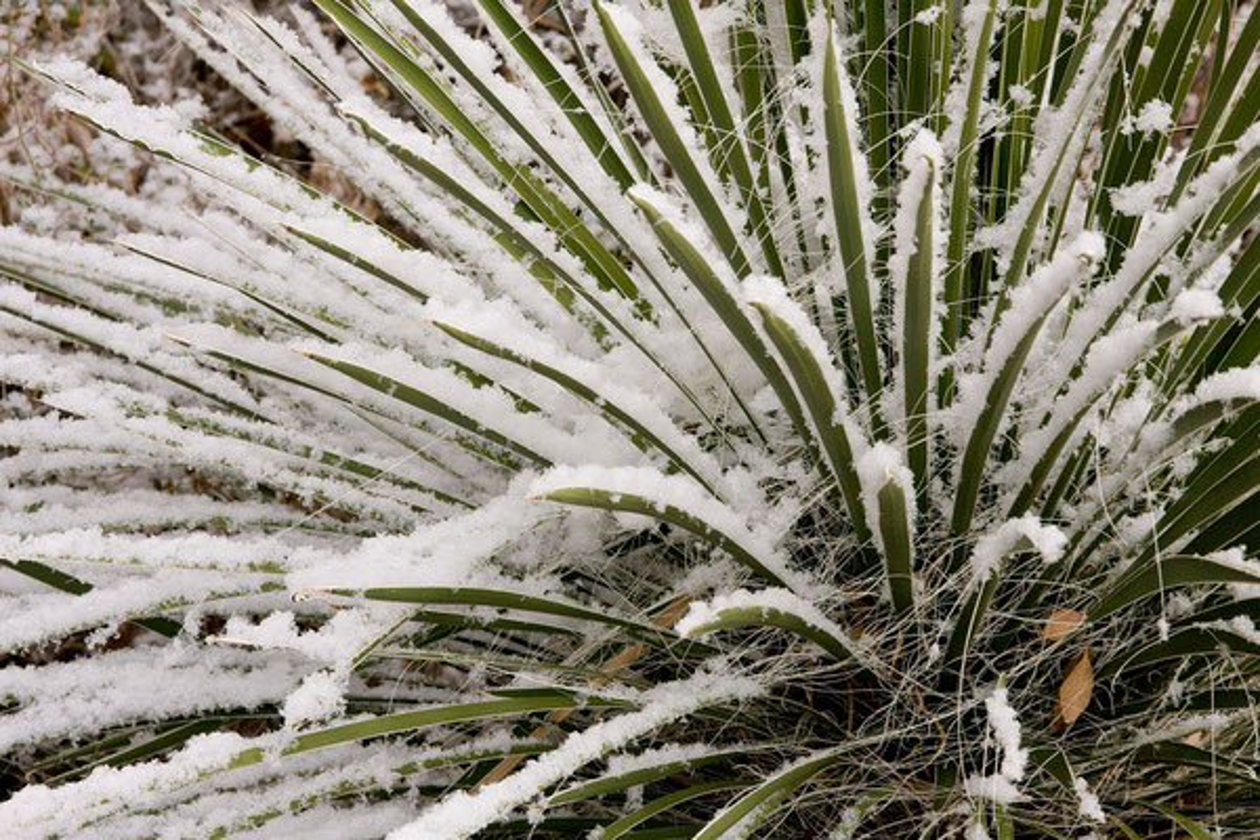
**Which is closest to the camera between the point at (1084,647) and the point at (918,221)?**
Should be the point at (918,221).

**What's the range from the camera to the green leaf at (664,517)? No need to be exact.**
Roughly 0.97 metres from the viewpoint.

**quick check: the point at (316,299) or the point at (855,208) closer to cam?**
The point at (855,208) sits closer.

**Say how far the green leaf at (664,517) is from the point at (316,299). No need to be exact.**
I'd say 0.41 metres.

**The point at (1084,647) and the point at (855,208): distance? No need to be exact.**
Looks like 0.33 metres.

